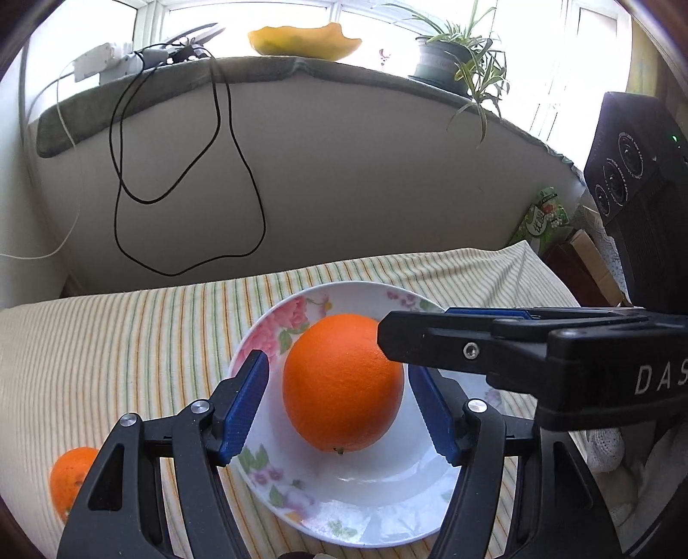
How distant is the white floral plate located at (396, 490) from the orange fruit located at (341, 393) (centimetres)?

8.5

